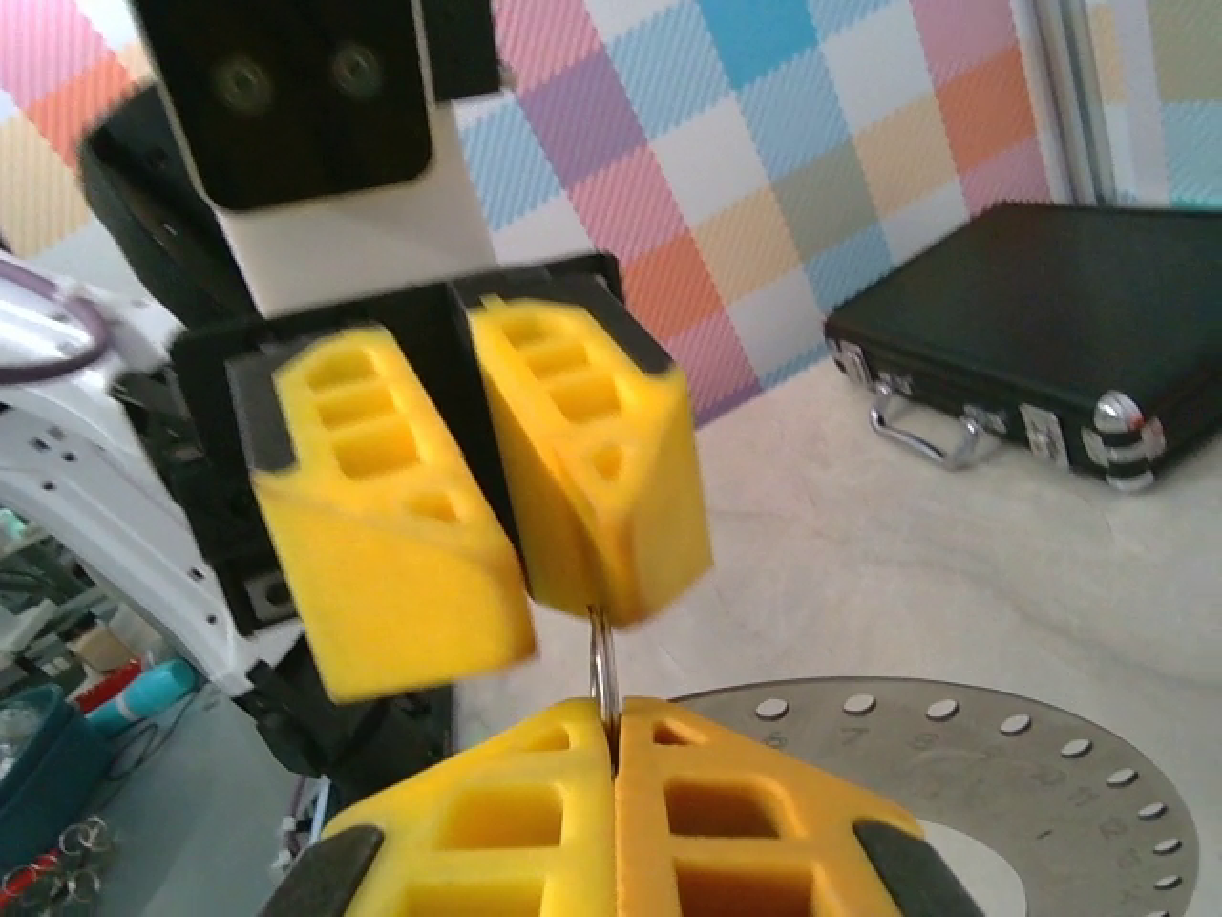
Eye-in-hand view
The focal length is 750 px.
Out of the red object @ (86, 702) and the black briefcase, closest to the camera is the black briefcase.
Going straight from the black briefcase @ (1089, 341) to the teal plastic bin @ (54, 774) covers 90.5 cm.
